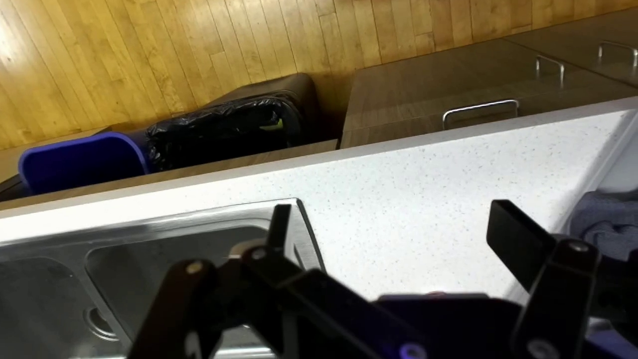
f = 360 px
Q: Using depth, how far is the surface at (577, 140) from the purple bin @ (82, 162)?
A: Looks like 1118 mm.
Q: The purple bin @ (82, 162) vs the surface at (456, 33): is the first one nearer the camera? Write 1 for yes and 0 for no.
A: 1
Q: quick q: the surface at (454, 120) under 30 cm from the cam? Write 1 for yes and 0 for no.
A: 0
